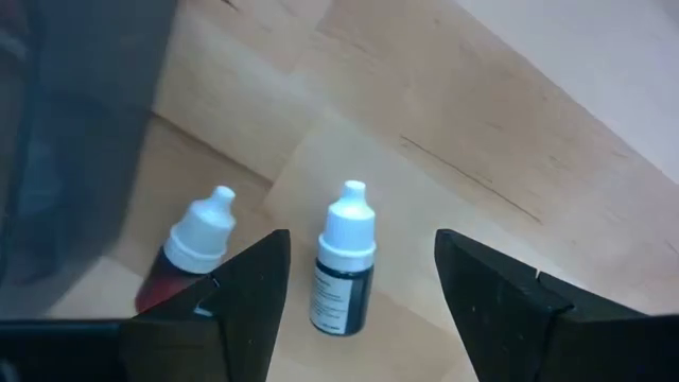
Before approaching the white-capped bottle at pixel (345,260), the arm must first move 0.3 in left and 0.2 in down.
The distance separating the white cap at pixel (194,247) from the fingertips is 2.2 in.
